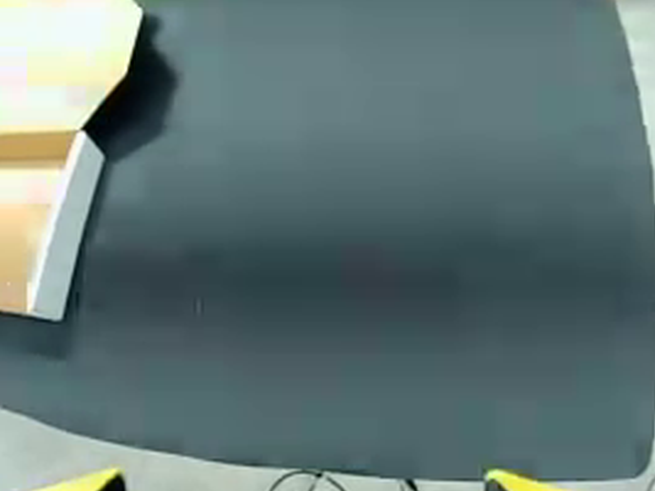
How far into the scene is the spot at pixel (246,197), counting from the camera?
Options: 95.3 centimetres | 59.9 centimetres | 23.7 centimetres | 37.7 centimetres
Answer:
37.7 centimetres
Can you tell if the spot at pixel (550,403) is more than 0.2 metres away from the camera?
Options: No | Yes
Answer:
Yes
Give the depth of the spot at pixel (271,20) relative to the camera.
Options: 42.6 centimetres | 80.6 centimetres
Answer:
42.6 centimetres
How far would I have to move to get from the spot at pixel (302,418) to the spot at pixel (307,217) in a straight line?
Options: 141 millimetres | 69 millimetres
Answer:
141 millimetres
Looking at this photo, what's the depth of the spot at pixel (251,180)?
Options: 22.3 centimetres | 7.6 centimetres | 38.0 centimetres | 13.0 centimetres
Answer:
38.0 centimetres
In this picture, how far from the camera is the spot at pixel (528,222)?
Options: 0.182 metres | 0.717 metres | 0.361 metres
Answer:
0.361 metres
